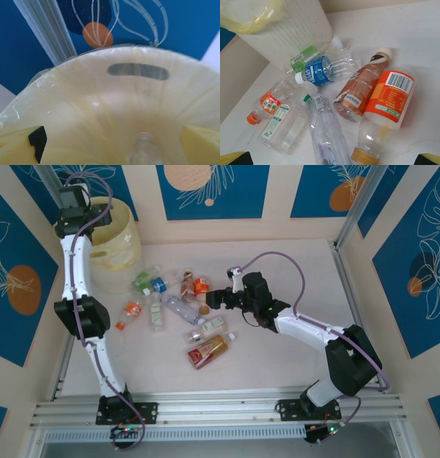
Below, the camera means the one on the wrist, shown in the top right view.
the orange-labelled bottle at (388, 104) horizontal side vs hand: right
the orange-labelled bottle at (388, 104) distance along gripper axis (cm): 14
